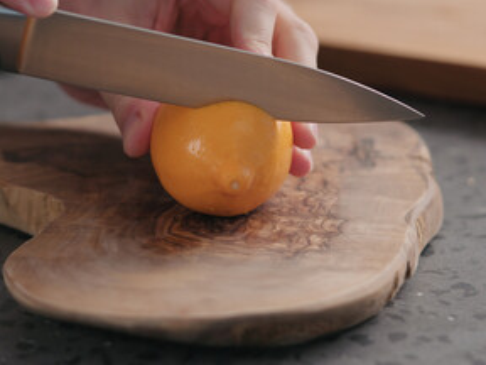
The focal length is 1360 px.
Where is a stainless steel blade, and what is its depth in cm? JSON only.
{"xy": [191, 73], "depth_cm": 58.9}
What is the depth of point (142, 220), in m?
0.604
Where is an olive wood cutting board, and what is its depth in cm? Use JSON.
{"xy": [183, 249], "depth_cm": 57.4}
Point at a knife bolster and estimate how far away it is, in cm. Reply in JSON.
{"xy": [2, 32], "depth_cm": 58.9}
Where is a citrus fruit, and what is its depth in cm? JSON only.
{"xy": [220, 156], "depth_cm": 57.9}
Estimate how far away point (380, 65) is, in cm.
82.0
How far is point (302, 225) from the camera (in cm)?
60.2
